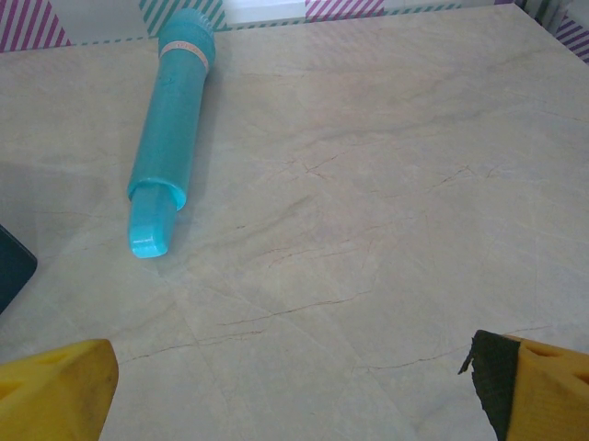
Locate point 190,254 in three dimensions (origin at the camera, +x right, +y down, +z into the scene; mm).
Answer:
(-54, 18, 197)

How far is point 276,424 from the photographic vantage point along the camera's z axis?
0.467 ft

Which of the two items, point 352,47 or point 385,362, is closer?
point 385,362

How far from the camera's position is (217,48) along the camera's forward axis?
350 millimetres

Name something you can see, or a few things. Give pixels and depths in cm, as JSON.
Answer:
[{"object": "pen", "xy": [170, 152], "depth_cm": 20.8}]

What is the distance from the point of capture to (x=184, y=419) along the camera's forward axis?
14.5cm

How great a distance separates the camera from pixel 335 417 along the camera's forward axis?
14.3cm

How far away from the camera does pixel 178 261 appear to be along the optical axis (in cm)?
19.5

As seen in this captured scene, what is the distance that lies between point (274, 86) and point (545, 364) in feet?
0.899

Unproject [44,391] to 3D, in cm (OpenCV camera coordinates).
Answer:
(-4.7, 3.2, 6.8)

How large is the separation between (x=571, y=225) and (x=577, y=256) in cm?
2.1

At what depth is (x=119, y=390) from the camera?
0.154 metres

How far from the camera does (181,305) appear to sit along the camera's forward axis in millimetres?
178

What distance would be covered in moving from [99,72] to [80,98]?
0.044 metres

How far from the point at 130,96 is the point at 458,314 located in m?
0.293

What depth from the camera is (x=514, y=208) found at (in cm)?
20.4

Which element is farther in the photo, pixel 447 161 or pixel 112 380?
pixel 447 161

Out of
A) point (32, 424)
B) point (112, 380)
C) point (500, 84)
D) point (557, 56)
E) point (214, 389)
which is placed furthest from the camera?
point (557, 56)
